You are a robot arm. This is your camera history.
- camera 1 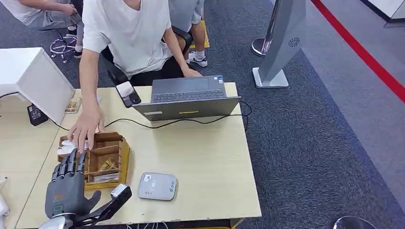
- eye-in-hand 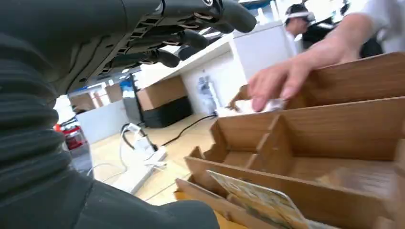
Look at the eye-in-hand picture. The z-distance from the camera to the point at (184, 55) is 31.0 inches.
